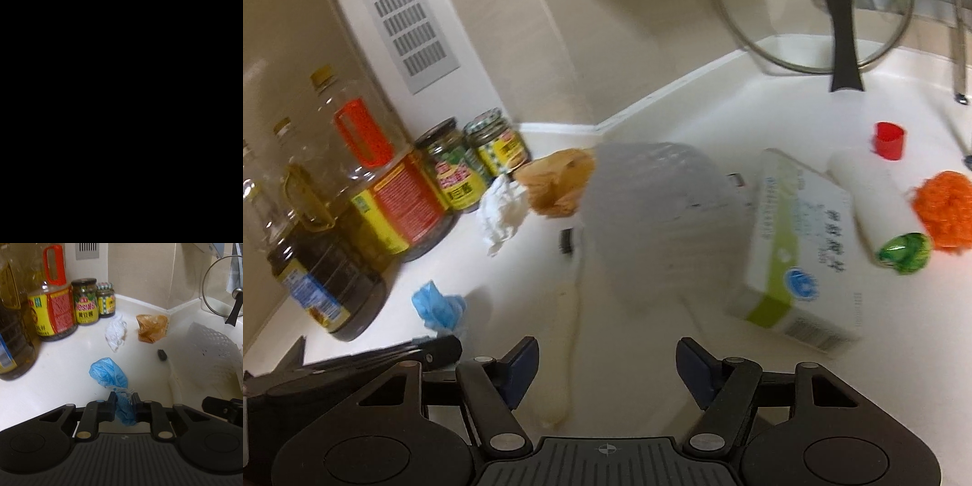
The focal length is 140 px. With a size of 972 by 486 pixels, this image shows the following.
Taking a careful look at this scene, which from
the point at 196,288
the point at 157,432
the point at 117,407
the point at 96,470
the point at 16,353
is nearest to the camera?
the point at 96,470

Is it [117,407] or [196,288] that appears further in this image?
[196,288]

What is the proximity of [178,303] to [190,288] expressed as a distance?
103 mm

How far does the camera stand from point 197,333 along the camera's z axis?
22.2cm

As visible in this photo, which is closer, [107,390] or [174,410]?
[174,410]

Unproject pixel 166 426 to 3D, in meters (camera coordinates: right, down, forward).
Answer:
(0.024, 0.033, 0.067)

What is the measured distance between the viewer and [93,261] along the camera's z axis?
1.062ft

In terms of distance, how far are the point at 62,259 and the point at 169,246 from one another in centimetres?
23.3

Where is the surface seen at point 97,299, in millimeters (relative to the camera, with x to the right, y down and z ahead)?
(-66, -181, 357)

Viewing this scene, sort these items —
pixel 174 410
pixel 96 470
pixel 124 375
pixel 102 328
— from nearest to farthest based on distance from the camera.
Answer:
pixel 96 470 < pixel 174 410 < pixel 124 375 < pixel 102 328

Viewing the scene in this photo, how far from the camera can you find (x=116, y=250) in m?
0.308

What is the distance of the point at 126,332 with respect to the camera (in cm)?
33.8

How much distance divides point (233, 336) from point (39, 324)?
1.923 ft

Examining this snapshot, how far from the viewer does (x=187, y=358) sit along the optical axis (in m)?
0.272

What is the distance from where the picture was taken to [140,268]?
29.7 cm

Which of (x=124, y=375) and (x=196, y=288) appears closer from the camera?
(x=124, y=375)

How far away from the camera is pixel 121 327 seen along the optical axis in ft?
0.933

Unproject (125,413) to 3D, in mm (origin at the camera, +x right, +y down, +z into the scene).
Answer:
(4, 47, 128)

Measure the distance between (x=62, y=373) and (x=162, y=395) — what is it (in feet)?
0.570

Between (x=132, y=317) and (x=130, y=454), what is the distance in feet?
1.260

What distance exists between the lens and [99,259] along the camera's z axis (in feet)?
1.081

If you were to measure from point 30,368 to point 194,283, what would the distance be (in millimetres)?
525

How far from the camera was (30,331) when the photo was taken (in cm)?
28.7
